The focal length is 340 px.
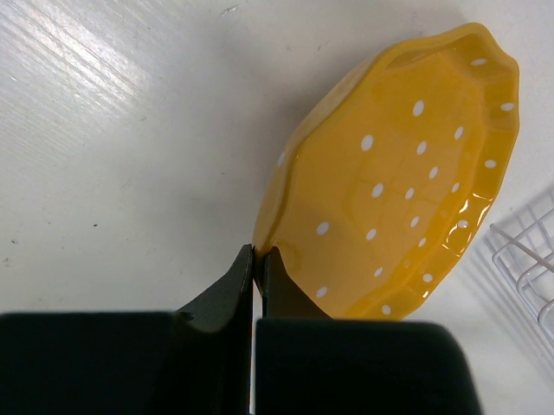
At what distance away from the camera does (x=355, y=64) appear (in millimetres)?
187

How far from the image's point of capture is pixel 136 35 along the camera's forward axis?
0.525 feet

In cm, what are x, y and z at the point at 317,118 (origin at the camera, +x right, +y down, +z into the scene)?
(2.1, -4.5, 16.8)

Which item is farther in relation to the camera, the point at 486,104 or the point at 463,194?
the point at 463,194

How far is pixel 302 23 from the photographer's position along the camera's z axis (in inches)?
6.73

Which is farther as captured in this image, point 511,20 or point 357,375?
point 511,20

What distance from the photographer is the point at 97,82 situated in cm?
16.7

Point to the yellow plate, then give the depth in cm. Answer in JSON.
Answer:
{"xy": [389, 173], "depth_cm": 20.1}

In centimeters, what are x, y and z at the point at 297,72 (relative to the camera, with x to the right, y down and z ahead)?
(1.2, -7.5, 18.3)

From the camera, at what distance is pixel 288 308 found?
0.263 ft

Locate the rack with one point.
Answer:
(528, 260)

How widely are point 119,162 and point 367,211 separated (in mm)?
147

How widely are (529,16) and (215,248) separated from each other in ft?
0.767

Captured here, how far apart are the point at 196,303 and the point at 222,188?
0.133m

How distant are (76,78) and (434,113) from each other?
0.194m

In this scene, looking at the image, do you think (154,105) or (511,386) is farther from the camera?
(511,386)

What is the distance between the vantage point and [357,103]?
169mm

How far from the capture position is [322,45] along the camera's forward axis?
0.178m

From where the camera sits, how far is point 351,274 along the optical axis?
0.220 meters
